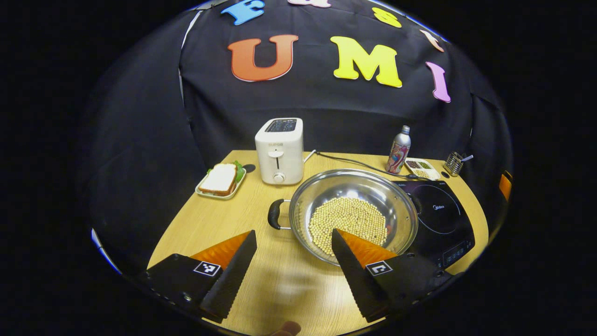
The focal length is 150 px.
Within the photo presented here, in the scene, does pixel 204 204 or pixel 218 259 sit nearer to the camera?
pixel 218 259

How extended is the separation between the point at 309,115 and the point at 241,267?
64.5 cm

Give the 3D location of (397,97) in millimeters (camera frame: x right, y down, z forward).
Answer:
(488, -411, 522)

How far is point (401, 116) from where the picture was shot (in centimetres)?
57.0

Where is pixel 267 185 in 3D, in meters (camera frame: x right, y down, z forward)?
(-0.088, 0.049, 0.424)

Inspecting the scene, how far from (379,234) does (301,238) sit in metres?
0.176

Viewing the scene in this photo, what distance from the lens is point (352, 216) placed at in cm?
30.7

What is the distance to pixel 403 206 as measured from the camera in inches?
10.43

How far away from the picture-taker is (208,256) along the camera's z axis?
8.1cm

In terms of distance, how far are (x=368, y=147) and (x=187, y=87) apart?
3.178 feet

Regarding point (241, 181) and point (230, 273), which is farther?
point (241, 181)

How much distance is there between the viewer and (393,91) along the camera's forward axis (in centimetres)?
51.0

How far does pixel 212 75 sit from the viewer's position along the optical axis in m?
0.452

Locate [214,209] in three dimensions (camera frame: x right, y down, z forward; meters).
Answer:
(-0.217, 0.113, 0.335)

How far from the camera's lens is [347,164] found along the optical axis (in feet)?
1.703

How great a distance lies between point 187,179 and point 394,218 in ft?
2.713

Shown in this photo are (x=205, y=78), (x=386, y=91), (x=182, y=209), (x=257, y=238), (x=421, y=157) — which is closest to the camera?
(x=257, y=238)

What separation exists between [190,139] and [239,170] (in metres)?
0.399

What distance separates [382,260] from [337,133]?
2.155 ft

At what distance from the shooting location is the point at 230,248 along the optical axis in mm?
99

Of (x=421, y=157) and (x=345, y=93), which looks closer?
(x=345, y=93)

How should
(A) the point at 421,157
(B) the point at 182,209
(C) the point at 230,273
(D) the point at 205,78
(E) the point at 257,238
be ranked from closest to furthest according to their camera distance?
1. (C) the point at 230,273
2. (E) the point at 257,238
3. (B) the point at 182,209
4. (D) the point at 205,78
5. (A) the point at 421,157

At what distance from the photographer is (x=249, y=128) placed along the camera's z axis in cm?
63.2
